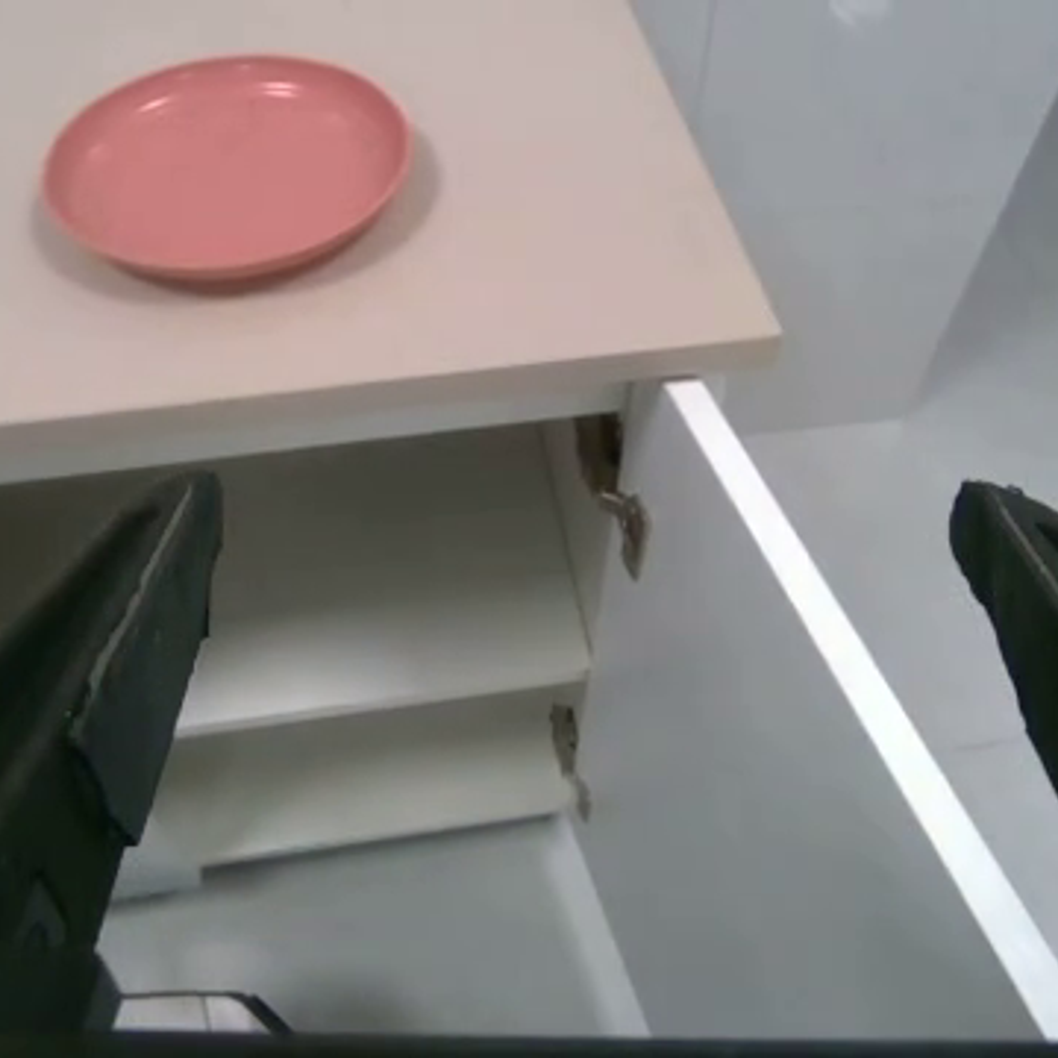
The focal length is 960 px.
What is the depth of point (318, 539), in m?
0.815
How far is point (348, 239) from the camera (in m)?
0.462
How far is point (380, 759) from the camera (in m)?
0.995
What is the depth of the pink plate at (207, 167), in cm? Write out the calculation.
Real size: about 17.4 cm
Edges: (48, 167), (407, 167)
Apparent size = 407 - 48 = 359 px
Distance from the camera = focal length * real size / apparent size = 960 * 17.4 / 359 = 46.5 cm
